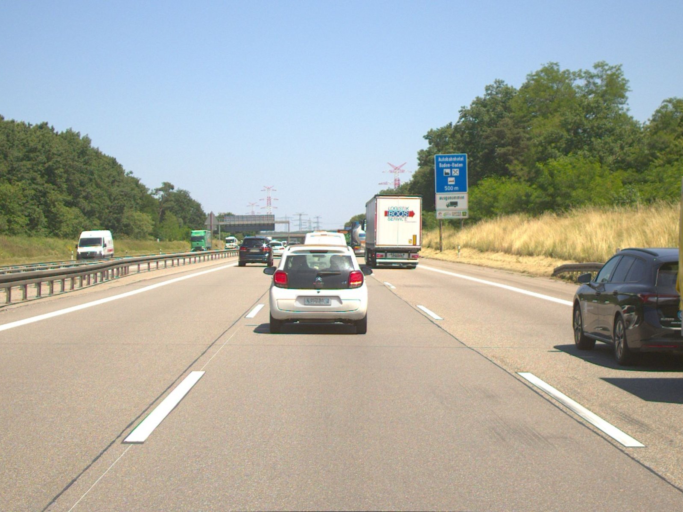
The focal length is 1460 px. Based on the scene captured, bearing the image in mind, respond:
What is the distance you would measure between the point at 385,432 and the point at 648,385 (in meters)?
5.29

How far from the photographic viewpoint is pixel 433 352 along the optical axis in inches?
804

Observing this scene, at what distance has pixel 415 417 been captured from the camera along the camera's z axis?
1294 centimetres

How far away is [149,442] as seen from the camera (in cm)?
1106

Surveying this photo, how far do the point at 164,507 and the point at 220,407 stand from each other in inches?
196

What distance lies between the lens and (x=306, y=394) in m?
14.6

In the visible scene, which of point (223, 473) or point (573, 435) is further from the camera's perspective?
point (573, 435)

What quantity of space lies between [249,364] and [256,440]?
280 inches

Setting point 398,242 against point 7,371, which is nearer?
point 7,371

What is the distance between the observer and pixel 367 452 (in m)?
10.6

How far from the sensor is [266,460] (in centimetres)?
1042

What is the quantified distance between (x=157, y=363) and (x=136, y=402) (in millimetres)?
4241

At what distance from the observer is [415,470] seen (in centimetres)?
983

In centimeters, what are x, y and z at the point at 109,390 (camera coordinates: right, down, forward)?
(-236, 136, 1486)

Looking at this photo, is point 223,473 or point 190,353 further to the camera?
point 190,353

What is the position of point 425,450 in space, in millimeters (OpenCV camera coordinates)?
(623, 1437, 10851)

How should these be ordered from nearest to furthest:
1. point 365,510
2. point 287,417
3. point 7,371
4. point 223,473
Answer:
point 365,510
point 223,473
point 287,417
point 7,371

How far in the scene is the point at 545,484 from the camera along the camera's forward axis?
9431mm

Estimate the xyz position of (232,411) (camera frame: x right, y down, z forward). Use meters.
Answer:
(-0.97, 1.38, 13.05)

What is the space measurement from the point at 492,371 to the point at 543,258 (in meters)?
61.9

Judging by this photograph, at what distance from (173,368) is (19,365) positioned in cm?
188

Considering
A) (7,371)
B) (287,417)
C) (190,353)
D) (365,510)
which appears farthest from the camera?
(190,353)

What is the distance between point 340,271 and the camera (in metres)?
22.4
